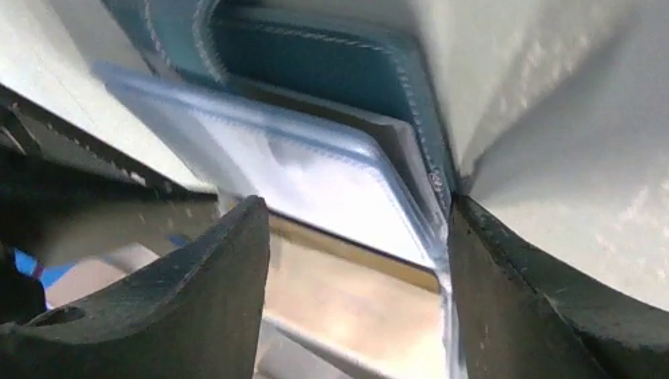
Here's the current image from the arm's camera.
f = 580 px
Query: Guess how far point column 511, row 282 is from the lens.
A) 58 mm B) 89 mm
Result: B
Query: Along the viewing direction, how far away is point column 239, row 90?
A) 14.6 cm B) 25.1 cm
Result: A
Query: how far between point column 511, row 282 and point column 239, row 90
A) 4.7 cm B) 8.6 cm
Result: B
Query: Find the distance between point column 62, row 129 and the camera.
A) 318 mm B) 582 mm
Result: A
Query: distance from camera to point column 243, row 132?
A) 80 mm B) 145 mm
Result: B
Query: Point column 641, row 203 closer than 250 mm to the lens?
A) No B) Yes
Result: B
